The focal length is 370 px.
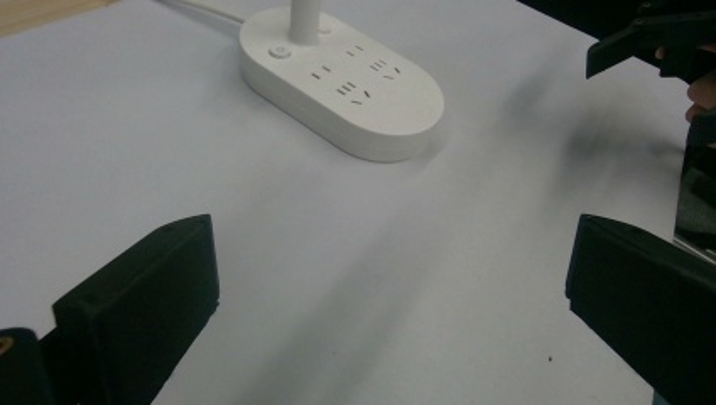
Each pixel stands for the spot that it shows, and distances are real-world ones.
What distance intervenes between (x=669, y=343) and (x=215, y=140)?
26.3 cm

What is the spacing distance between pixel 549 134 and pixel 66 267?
1.235 feet

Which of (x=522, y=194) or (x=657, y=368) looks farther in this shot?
(x=522, y=194)

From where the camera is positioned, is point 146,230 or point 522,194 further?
point 522,194

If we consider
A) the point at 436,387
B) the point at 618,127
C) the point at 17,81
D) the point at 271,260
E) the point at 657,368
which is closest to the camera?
the point at 657,368

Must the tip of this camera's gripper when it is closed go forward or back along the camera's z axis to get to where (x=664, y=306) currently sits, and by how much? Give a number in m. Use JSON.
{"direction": "back", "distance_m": 0.047}

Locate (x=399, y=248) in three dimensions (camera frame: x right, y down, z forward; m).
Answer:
(0.027, 0.030, 0.242)

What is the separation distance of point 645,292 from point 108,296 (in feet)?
0.311

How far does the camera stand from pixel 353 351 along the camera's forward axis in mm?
201

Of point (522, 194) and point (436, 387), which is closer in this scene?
point (436, 387)

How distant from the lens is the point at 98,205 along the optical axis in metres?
0.220

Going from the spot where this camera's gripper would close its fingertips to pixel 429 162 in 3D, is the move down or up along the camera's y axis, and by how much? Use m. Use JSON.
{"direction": "up", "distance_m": 0.039}

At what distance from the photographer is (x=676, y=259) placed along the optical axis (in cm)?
6.7

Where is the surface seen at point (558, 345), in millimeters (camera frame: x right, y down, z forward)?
(123, 88, 224)

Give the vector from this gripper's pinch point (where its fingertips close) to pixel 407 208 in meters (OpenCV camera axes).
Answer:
(0.026, -0.004, 0.147)

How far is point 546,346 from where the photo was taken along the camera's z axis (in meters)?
0.223

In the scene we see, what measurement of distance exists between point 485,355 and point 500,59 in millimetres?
313

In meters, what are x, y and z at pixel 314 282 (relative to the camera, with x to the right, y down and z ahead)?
(-0.026, 0.047, 0.218)

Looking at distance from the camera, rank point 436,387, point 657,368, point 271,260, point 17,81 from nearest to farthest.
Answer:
point 657,368, point 436,387, point 271,260, point 17,81

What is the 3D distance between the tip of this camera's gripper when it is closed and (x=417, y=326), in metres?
0.123

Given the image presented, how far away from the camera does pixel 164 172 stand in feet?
0.789

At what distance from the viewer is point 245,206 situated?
238 mm

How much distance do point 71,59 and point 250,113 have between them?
0.474ft

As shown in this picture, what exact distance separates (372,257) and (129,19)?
0.301 metres

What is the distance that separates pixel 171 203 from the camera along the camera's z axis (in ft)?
0.753

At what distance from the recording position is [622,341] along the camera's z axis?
0.243 ft

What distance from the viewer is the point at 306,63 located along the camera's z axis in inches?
11.09
